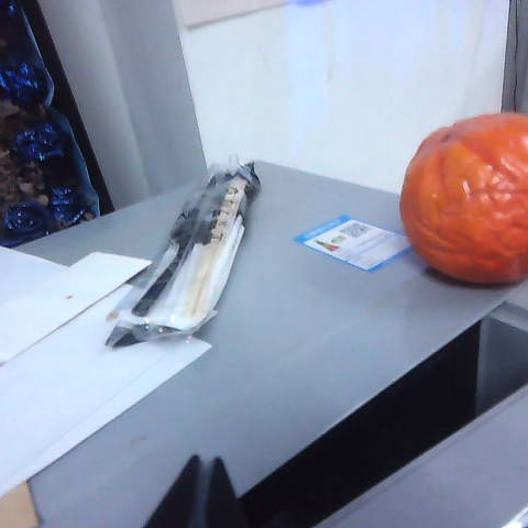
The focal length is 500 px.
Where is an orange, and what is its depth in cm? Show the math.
Pixel: (493, 198)
Edges: (491, 113), (491, 284)
Size in pixels = 284 - 113 = 171 px
True size ≈ 7.3 cm
Depth = focal length · true size / size in pixels = 500 · 7.3 / 171 = 21.3 cm
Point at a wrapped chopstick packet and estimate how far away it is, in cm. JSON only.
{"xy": [189, 257], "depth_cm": 28.4}
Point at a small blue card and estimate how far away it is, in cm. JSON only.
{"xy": [352, 242], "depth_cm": 29.4}
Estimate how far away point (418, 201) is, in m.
0.219
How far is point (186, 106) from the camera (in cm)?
55.2
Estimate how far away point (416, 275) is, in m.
0.253
